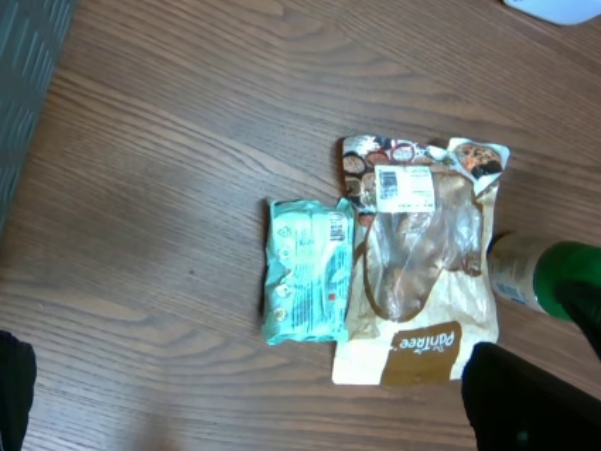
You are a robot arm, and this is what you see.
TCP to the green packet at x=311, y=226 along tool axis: 26.1 cm
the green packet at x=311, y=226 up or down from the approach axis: down
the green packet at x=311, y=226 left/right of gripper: right
